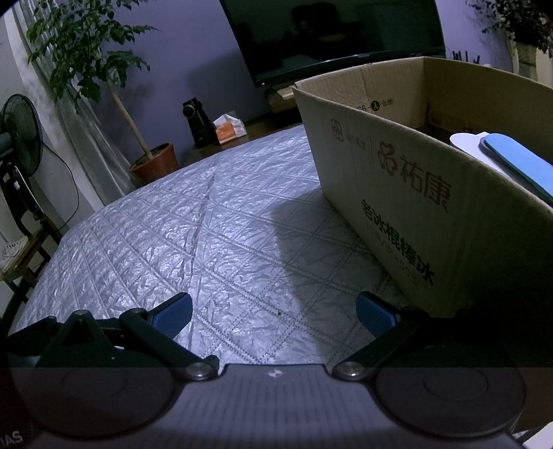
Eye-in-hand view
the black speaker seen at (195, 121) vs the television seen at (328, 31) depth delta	287 mm.
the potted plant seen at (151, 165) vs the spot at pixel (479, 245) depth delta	961 mm.
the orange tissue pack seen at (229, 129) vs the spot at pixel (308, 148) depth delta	619 mm.
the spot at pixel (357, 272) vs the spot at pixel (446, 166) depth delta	162 mm.
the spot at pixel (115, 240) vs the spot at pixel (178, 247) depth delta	110 mm.
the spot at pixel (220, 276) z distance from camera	300 mm.
